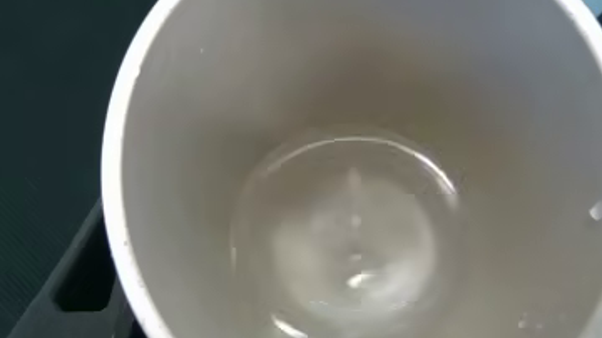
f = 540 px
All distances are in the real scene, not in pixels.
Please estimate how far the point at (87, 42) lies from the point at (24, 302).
107 millimetres

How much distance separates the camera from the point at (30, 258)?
198 millimetres

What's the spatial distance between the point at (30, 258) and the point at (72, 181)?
32 millimetres

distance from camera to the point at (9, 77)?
220 millimetres

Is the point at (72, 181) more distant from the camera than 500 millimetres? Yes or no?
No

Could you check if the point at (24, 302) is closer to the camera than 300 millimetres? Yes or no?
Yes

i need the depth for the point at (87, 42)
225 millimetres

